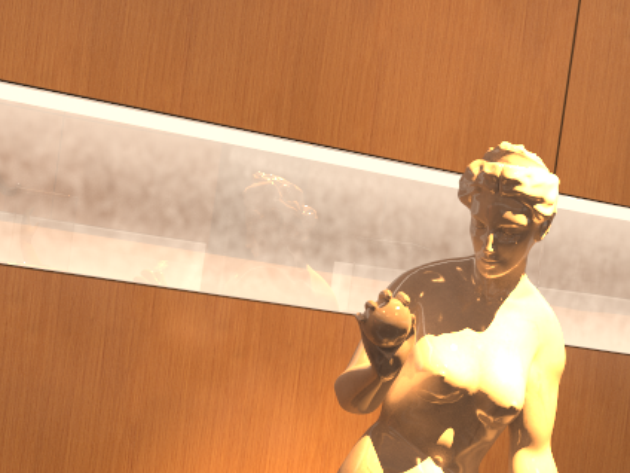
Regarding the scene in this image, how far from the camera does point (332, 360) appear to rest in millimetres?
3313

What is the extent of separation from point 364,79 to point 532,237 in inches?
31.8

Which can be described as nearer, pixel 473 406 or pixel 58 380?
pixel 473 406

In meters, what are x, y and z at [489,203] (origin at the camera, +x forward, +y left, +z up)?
(2.67, -0.35, 0.07)

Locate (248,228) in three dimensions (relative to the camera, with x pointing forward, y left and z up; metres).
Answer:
(3.23, 0.16, 0.02)

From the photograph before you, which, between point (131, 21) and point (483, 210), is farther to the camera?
point (131, 21)

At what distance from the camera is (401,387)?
2.74 m

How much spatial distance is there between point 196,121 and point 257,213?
265mm

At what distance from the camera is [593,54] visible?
11.9 ft

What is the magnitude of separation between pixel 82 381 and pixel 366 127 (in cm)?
95

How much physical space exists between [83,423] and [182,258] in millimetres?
454

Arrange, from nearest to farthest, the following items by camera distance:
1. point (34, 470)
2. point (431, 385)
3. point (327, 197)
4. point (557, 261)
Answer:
point (431, 385), point (34, 470), point (327, 197), point (557, 261)

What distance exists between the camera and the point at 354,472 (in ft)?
8.94

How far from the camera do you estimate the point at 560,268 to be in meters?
3.58

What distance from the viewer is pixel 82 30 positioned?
3.07 meters

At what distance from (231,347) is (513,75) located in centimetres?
105

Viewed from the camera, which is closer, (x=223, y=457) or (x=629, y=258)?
(x=223, y=457)

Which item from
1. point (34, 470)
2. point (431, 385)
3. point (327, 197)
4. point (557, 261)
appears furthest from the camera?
point (557, 261)

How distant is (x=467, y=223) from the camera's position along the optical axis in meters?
3.47

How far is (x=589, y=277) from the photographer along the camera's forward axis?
11.9 ft

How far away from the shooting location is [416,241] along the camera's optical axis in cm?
341

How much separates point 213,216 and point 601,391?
122cm

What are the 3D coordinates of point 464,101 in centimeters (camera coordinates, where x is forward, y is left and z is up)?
(346, -39, 35)
